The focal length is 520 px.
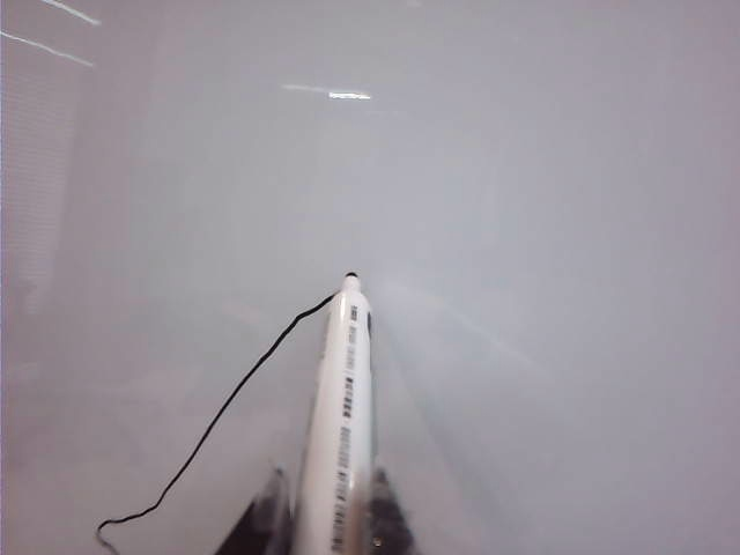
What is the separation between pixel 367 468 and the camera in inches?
4.12

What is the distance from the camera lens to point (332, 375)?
4.90 inches

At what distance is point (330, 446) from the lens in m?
0.107
